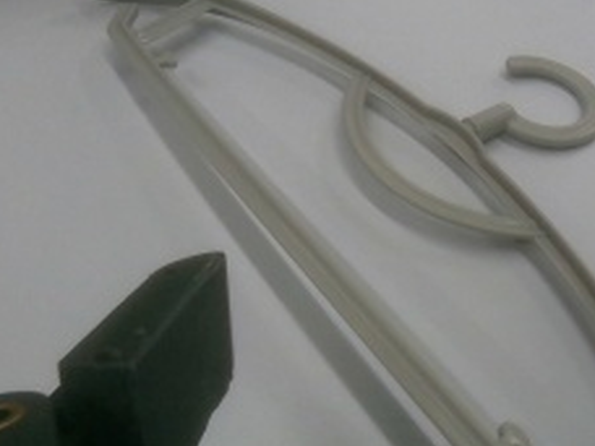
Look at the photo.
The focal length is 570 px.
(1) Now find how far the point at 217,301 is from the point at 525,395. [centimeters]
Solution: about 13.1 centimeters
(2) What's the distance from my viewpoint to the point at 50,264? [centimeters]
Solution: about 23.2 centimeters
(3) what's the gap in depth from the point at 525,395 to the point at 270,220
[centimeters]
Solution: about 5.6 centimeters
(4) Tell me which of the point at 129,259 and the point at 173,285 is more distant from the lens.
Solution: the point at 129,259
